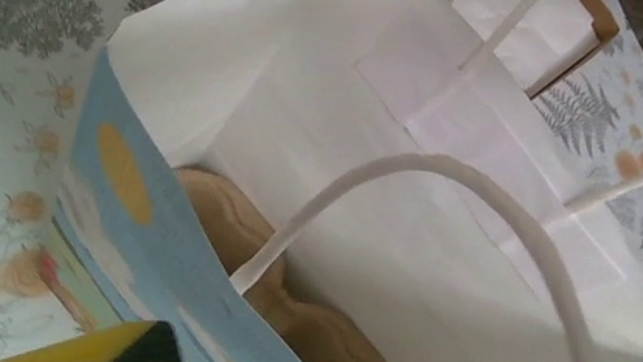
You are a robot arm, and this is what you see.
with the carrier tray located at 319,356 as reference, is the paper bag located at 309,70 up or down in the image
up

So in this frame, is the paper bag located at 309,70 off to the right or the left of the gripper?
left

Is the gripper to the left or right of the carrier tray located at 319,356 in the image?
right

